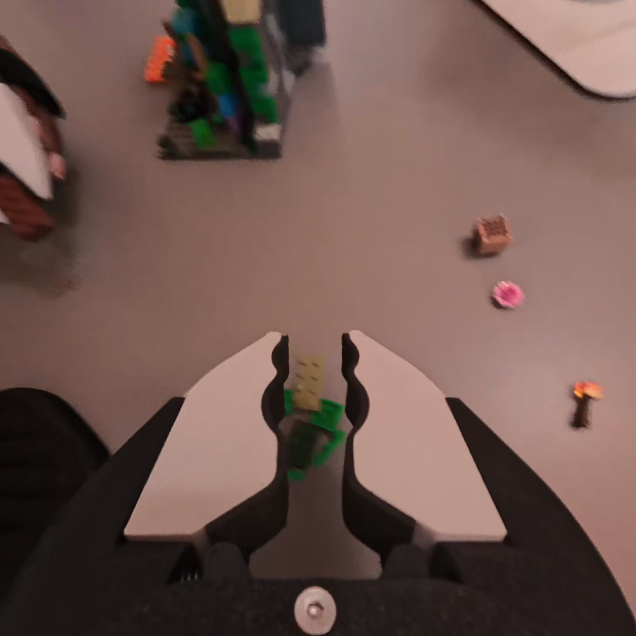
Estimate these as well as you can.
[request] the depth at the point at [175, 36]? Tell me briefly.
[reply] About 29.9cm.
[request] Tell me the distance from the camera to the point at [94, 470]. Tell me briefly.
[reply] Maybe 18.9cm.
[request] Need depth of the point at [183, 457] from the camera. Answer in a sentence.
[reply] I'd say 7.4cm.
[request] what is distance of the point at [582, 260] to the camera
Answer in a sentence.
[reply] It's 21.8cm away.
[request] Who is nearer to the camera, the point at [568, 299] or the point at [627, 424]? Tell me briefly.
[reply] Going with the point at [627, 424].
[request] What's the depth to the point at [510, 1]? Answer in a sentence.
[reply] It's 30.2cm away.
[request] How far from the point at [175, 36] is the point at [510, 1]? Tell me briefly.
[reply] 25.5cm or so.
